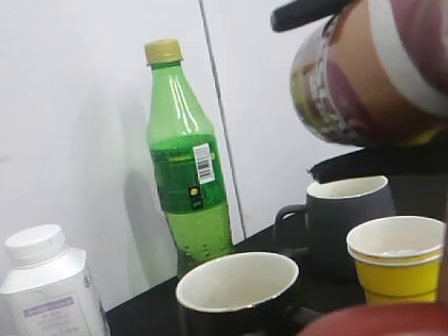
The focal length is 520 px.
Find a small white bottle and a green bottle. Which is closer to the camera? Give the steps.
Small white bottle: at (52, 303), depth: about 36.3 cm
Green bottle: at (185, 164), depth: about 44.8 cm
Compare the depths: 36.3 < 44.8
Answer: small white bottle
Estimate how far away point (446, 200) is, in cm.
63.9
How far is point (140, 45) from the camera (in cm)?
51.5
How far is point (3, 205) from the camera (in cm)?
44.0
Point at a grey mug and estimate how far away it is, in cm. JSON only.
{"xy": [344, 218], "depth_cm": 46.5}
